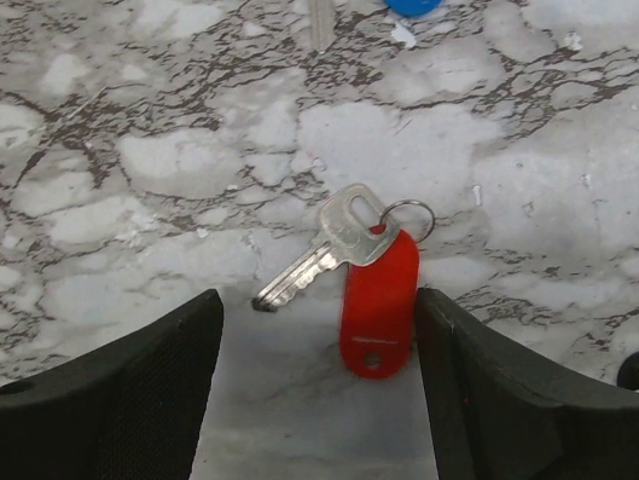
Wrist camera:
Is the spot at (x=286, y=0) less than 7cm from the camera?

No.

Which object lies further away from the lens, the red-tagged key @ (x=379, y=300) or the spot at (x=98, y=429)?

red-tagged key @ (x=379, y=300)

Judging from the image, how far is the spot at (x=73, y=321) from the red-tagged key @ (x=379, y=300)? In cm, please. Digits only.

10.0

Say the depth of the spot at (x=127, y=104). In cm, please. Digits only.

15.7

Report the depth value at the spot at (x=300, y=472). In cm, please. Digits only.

15.3

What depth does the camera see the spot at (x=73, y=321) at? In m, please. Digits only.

0.158

